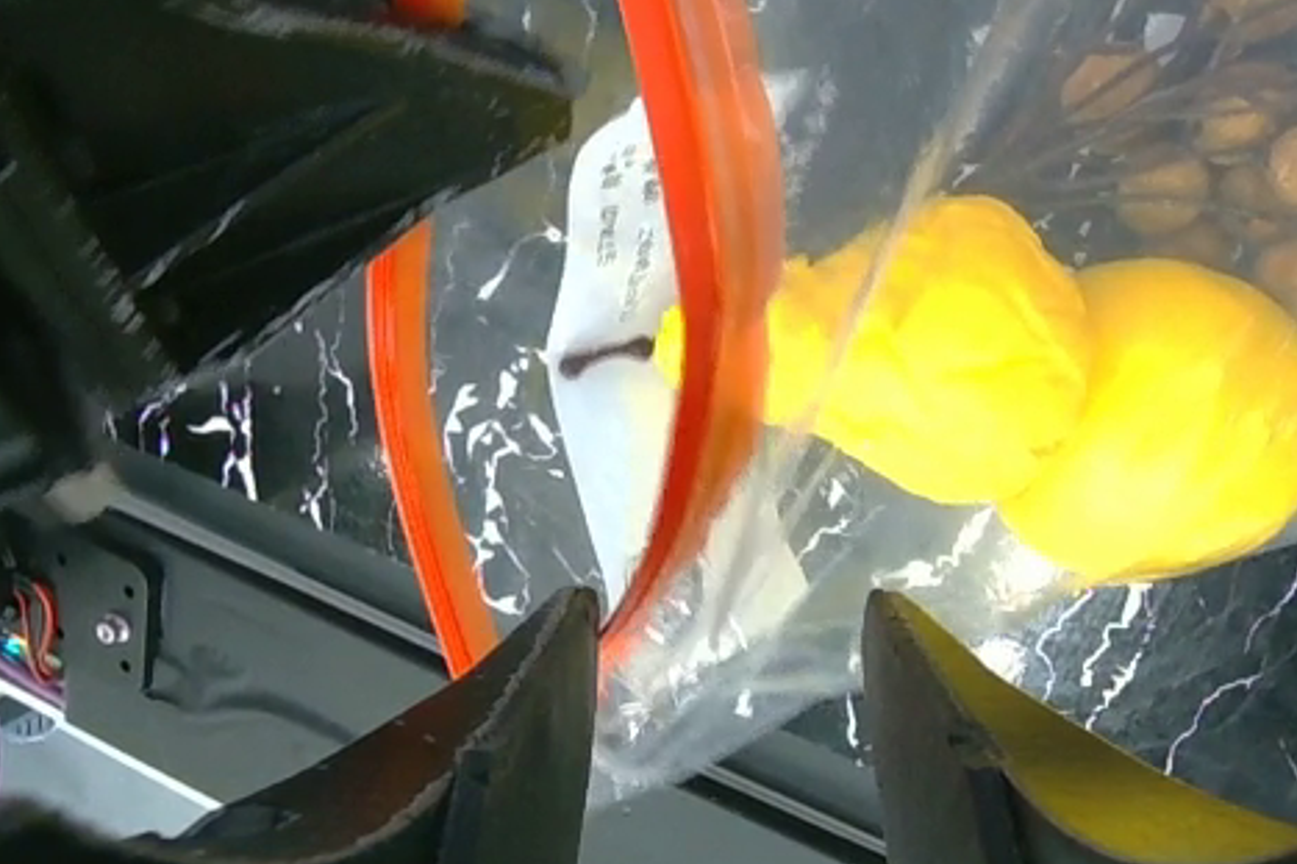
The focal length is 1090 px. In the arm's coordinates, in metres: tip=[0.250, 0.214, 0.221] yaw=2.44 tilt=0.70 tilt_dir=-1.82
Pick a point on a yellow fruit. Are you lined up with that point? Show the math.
Yellow fruit: at (1190, 462)
Going straight down, the gripper lands at: (880, 458)
Gap right in the image ≈ 0.062 m
Gap up in the image ≈ -0.001 m
Image right, in the arm's axes = (cos(yaw), sin(yaw)) = (cos(2.44), sin(2.44)) = (-0.764, 0.645)
Image up, in the arm's axes = (-sin(yaw), cos(yaw)) = (-0.645, -0.764)
Move = gap right × image right + gap up × image up = 0.062 × (-0.764, 0.645) + (-0.001) × (-0.645, -0.764) = (-0.047, 0.041) m
New position = tip + move = (0.250, 0.214) + (-0.047, 0.041) = (0.203, 0.255) m
Distance to move = √((-0.047)² + 0.041²) = 0.062 m
Lined up (within 0.02 m)? 0.062 ≥ 0.02, so no
